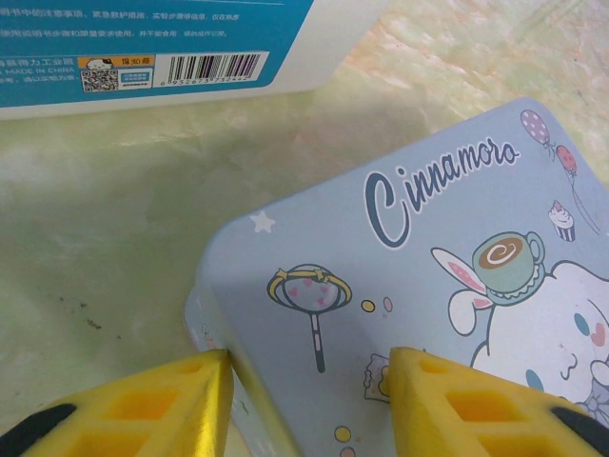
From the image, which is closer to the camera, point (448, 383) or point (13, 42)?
point (448, 383)

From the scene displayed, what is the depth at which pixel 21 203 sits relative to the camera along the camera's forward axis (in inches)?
5.55

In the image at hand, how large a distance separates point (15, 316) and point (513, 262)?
17.2cm

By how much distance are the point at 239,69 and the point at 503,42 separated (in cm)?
29.3

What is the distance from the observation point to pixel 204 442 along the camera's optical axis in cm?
7.4

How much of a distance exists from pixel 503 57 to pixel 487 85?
0.05 m

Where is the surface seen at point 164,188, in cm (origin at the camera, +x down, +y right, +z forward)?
(-1.7, -6.2, 16.5)

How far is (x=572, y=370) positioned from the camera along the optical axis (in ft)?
0.39

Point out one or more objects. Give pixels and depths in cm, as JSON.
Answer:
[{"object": "label", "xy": [144, 57], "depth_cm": 13.7}, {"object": "pale blue tin", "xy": [428, 239], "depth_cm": 11.5}]

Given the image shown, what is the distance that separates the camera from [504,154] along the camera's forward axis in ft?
0.48

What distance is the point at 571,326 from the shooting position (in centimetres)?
12.6

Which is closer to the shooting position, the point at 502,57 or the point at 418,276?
the point at 418,276

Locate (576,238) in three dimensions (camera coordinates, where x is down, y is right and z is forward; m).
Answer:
(0.004, 0.106, 0.144)

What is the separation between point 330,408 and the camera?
0.09 metres

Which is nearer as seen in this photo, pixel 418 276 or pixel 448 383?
pixel 448 383

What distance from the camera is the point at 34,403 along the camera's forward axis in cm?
12.2

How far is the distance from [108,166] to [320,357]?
12.6 centimetres

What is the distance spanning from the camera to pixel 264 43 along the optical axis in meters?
0.15
